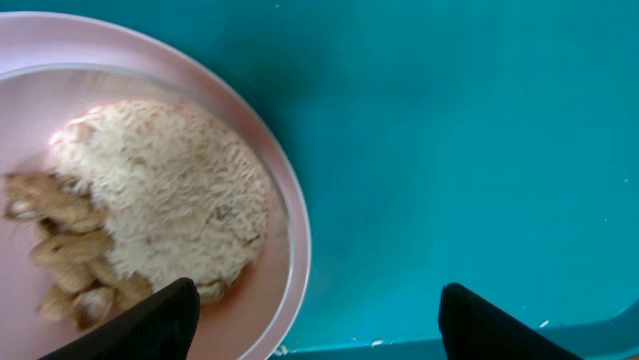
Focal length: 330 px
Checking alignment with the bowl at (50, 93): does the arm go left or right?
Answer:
left
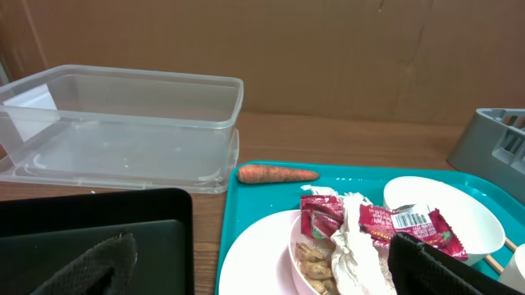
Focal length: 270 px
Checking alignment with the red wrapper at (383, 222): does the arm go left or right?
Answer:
right
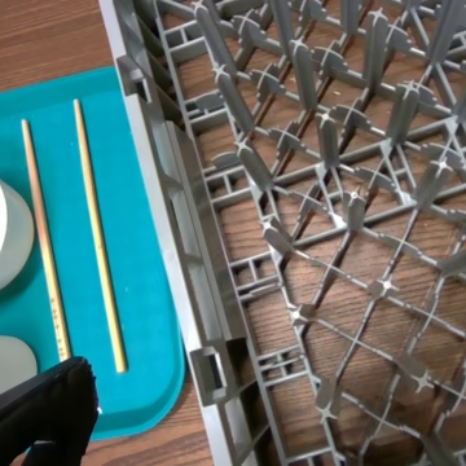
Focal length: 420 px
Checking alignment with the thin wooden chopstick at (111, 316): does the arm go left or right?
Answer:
left
